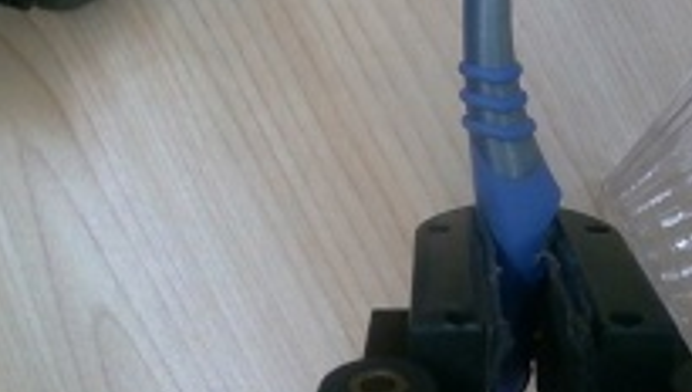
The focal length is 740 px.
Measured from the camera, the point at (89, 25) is 0.21 m away.
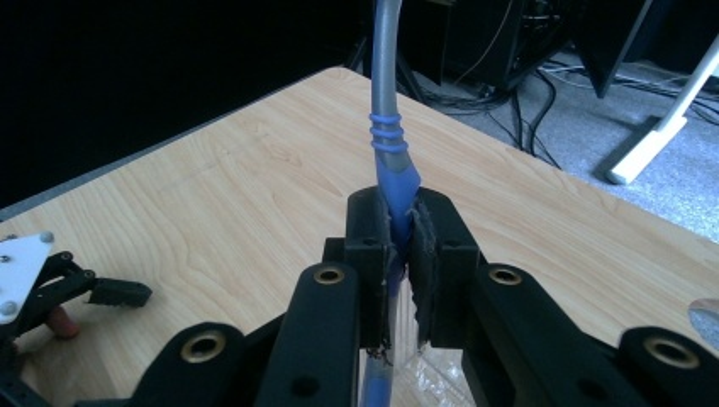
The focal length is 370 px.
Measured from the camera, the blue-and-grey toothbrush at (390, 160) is 0.09 m away.
